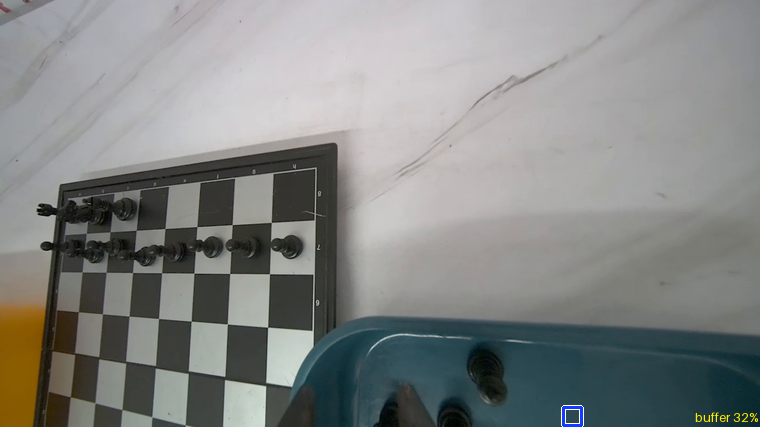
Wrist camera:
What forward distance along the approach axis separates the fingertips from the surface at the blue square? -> I'd say 0.035 m.
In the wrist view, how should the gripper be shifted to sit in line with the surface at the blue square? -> Shift it 0.122 m to the right and 0.064 m down.
